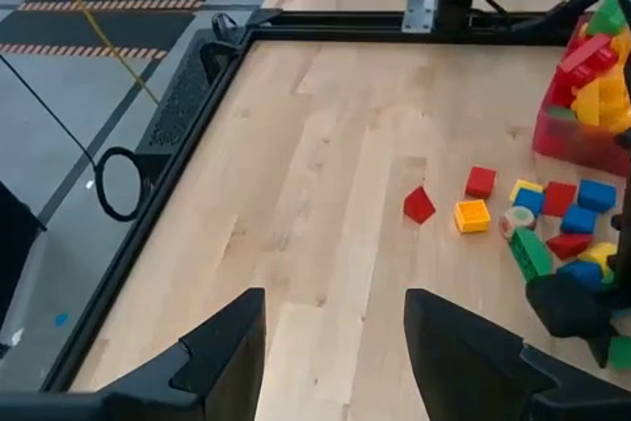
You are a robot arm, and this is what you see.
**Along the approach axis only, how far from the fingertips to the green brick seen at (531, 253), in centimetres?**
Still 32.6 centimetres.

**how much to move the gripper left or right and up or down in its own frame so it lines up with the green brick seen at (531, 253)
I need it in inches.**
The in-plane displacement from the gripper axis to the green brick seen at (531, 253) amounts to 9.5 inches right and 4.4 inches down.

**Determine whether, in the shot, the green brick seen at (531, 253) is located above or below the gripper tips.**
The green brick seen at (531, 253) appears above the gripper tips in the shot.

